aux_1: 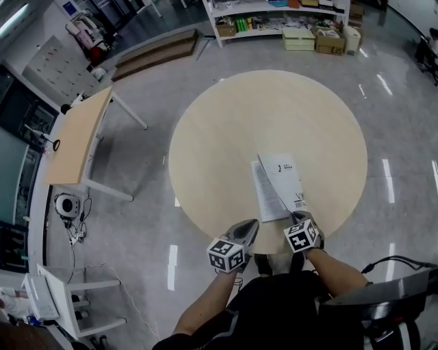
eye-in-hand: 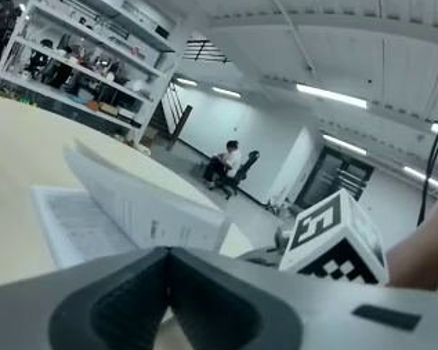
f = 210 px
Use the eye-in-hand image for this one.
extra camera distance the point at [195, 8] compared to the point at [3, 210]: 264 cm
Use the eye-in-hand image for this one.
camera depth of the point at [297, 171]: 599 cm
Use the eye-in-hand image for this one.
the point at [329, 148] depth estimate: 617 cm
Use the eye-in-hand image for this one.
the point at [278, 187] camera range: 567 cm
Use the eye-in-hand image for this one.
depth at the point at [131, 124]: 260 cm
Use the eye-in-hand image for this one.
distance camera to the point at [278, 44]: 315 cm
